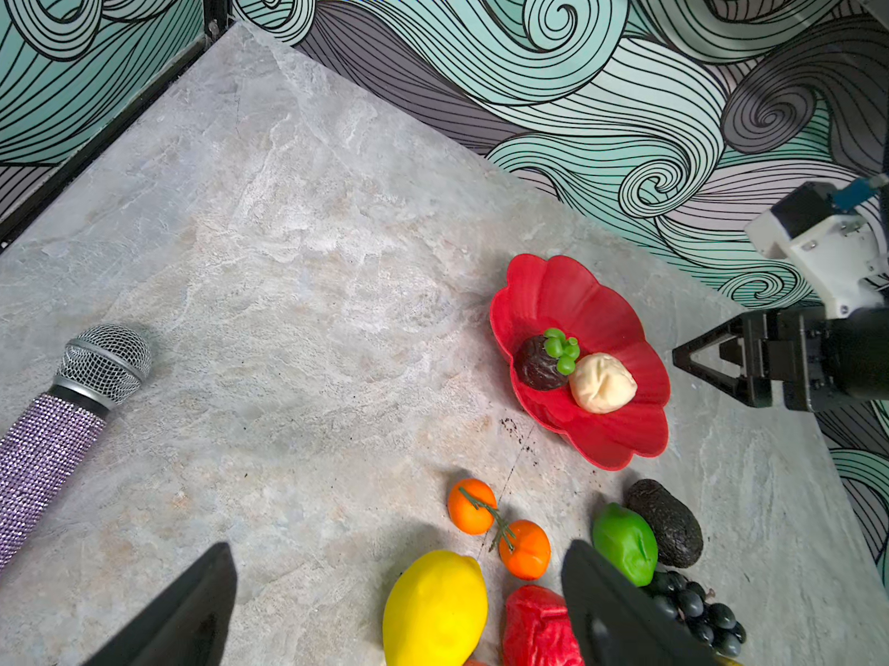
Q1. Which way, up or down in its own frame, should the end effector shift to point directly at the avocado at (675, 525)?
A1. down

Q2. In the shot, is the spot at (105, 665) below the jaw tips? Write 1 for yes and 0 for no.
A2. 1

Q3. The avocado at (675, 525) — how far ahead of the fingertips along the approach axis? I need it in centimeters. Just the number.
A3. 18.8

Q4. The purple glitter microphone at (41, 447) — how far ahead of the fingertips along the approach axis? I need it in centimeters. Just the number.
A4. 11.2

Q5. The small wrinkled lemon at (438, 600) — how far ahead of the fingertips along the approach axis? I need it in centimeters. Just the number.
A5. 9.1

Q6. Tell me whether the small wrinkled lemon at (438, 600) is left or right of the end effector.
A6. right

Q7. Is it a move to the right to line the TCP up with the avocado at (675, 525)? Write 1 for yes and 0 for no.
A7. 1

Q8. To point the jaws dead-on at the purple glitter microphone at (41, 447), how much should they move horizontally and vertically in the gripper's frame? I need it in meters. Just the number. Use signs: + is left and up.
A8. [0.208, -0.063]

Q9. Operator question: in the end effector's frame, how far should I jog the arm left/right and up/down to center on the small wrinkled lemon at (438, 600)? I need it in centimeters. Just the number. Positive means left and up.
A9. [-2.8, -17.0]

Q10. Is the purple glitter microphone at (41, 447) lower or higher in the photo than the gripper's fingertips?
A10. higher

